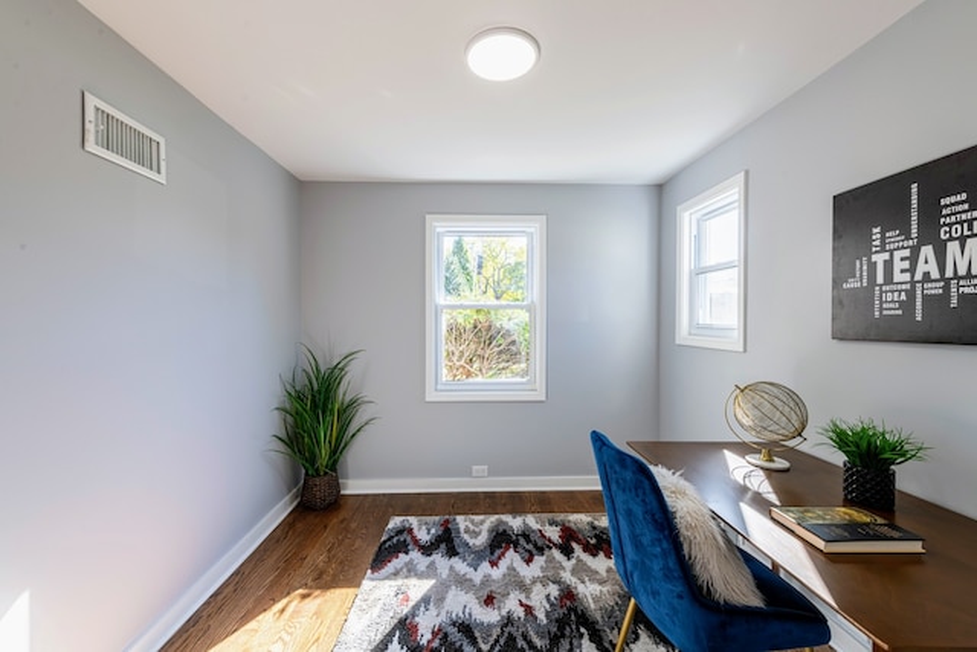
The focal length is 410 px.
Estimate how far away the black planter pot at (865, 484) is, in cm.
130.9
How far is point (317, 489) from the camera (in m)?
2.977
